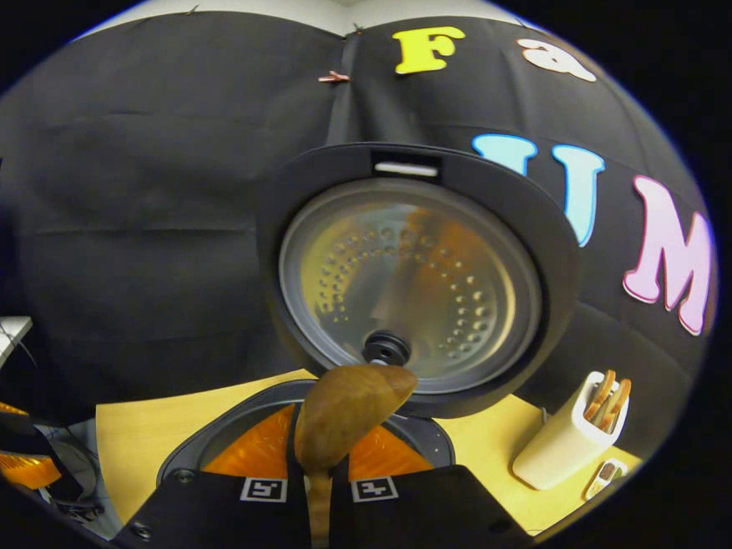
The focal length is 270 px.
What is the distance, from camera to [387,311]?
0.196 metres

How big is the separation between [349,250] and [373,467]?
14.7 cm

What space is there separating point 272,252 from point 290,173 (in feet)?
0.253

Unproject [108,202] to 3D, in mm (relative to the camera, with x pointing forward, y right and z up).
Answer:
(502, -772, 284)

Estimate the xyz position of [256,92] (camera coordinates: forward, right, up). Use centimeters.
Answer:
(76.9, -38.2, 85.4)

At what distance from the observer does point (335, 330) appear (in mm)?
236

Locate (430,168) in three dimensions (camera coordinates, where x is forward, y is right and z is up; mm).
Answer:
(126, 35, 61)

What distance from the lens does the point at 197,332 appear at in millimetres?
890

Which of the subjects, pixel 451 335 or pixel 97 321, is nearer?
pixel 451 335

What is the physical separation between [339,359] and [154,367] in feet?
3.280

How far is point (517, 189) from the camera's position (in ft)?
0.355

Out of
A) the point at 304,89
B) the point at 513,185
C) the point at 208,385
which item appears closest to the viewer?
the point at 513,185

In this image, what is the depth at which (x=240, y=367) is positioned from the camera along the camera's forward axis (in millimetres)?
1085

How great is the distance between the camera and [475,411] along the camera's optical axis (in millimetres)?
197

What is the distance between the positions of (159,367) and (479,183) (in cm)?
118.2

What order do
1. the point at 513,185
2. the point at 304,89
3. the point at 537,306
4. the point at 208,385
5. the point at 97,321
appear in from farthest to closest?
the point at 208,385 → the point at 304,89 → the point at 97,321 → the point at 537,306 → the point at 513,185

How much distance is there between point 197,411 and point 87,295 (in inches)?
26.30

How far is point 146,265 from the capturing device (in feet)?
2.206

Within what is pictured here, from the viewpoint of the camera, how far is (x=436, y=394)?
0.214 metres

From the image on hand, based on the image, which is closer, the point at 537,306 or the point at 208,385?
the point at 537,306

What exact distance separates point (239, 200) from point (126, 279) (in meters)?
0.538

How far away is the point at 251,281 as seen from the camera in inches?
40.98

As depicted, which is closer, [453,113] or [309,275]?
[309,275]
